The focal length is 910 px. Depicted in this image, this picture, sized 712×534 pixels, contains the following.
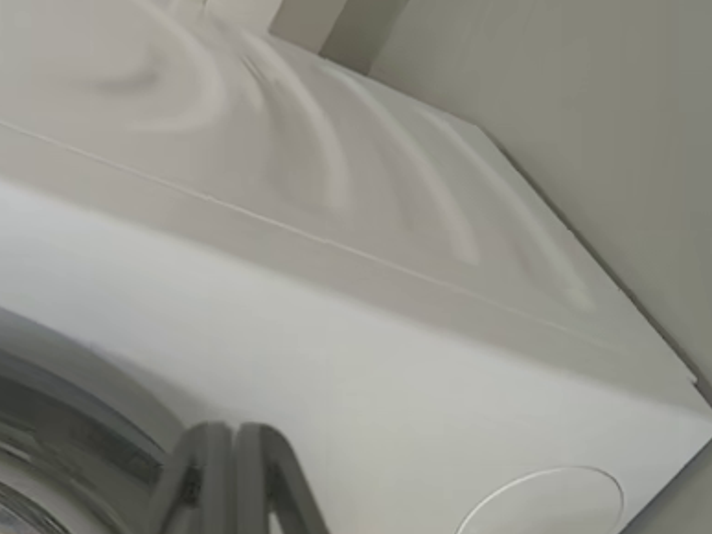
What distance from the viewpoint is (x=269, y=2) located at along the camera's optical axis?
1113 mm

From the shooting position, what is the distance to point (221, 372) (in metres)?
0.416

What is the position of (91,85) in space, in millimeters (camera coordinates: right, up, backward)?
(-135, 93, -449)

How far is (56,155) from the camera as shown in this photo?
375 millimetres

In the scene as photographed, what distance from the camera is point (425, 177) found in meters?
0.591

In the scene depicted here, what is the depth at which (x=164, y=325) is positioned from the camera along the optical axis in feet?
1.295

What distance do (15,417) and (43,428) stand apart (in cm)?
1.3

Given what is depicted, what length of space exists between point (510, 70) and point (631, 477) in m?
0.428

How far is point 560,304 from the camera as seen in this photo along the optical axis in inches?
20.84

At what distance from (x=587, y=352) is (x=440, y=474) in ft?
0.326

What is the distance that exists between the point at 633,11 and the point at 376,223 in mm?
355

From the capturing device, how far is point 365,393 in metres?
0.441

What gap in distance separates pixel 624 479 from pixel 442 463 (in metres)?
0.111

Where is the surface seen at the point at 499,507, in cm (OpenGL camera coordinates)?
(7.8, -13.3, -51.1)

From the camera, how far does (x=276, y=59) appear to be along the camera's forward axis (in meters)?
0.648

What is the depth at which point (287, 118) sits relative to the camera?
55.2 cm

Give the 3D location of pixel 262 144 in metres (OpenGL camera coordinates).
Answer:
(-0.052, 0.068, -0.500)
